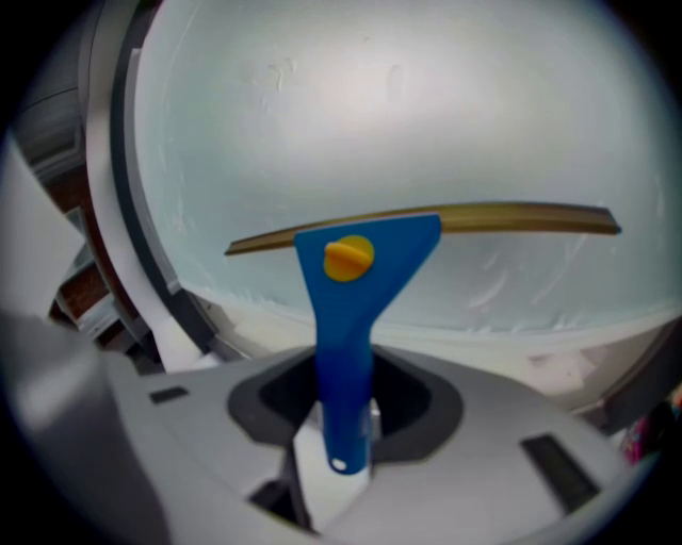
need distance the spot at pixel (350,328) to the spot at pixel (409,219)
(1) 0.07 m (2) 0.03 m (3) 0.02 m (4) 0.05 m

1

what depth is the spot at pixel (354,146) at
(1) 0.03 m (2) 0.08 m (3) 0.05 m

2

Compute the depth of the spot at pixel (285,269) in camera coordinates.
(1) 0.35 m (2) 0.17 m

2

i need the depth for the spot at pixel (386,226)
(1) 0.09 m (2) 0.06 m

1

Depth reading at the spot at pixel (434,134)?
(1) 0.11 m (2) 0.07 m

2

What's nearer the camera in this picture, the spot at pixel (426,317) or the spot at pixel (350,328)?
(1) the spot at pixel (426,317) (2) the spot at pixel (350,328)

2

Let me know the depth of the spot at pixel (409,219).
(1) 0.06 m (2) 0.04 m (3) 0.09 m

3

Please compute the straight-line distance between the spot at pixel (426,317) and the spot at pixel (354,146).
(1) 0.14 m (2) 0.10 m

1

